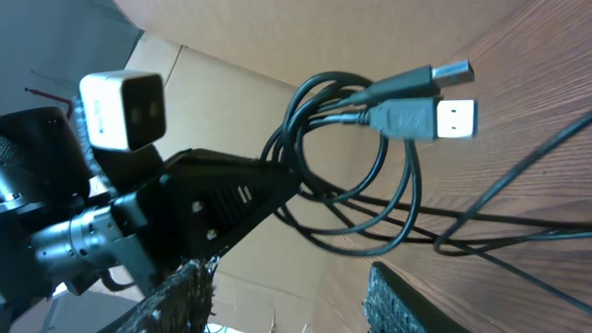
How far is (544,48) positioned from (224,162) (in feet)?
1.207

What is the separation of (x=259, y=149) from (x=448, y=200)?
65.4cm

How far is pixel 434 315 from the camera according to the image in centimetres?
6.1

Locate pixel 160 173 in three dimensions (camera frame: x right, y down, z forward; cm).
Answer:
(-8.3, 0.5, 18.6)

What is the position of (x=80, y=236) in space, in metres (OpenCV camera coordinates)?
(-0.136, 0.045, 0.190)

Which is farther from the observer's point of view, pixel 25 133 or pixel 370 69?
pixel 370 69

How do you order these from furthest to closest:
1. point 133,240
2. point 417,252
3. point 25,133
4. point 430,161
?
1. point 430,161
2. point 417,252
3. point 25,133
4. point 133,240

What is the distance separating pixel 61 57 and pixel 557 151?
415.3cm

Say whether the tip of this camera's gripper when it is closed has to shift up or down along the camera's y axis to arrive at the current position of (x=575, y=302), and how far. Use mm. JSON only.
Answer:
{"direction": "down", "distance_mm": 67}

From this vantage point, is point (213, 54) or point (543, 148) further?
point (213, 54)

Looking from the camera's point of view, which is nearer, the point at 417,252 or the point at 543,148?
the point at 543,148

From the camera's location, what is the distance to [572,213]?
244 mm

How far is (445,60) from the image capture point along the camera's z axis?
0.549 meters

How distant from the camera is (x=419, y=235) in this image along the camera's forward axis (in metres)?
0.462

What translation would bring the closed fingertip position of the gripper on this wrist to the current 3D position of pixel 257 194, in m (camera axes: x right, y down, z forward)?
(-0.022, -0.017, 0.091)

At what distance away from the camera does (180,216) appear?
18.1 cm

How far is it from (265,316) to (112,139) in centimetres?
89.1

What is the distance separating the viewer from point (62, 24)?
3210mm

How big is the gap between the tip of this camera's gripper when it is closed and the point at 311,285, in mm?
914

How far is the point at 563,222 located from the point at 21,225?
413 millimetres

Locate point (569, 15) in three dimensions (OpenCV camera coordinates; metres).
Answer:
(0.283, -0.154, 0.307)

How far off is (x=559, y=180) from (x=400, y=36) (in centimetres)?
35.8

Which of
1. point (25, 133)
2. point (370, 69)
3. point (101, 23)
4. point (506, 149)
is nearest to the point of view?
point (25, 133)

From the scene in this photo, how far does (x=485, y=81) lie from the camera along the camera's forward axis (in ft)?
1.359

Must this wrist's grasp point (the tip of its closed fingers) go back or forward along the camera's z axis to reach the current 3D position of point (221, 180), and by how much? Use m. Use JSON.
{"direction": "forward", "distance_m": 0.084}

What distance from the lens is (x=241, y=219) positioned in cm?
18.9

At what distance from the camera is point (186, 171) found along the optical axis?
18.1 cm
